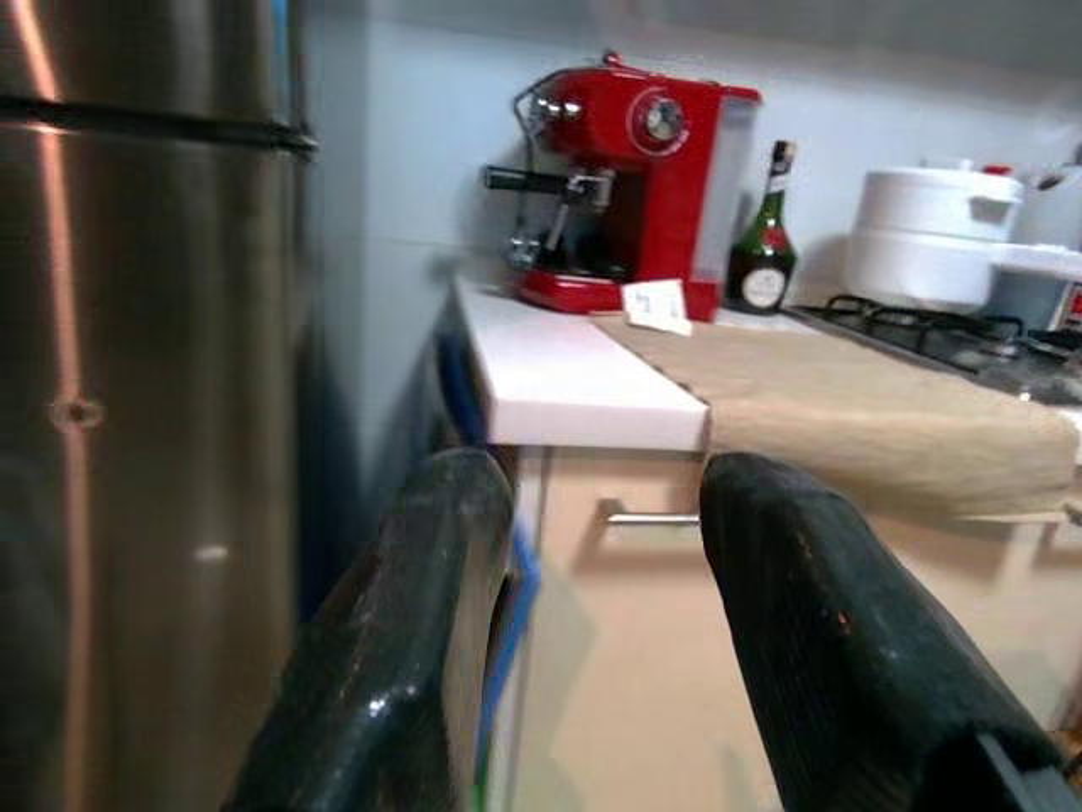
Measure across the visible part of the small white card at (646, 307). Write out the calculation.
Real size ~ 7.9 cm
Edge pixels: (622, 307), (685, 307)
Size in the image = 685 - 622 = 63 px
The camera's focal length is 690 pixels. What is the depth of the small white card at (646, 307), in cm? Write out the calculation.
Distance from the camera = focal length * real size / size in the image = 690 * 7.9 / 63 = 86.5 cm
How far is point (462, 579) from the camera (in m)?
0.07
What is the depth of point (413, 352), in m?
0.99
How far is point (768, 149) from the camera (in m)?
1.01
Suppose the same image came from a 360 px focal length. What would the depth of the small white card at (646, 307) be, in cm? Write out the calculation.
Distance from the camera = focal length * real size / size in the image = 360 * 7.9 / 63 = 45.1 cm
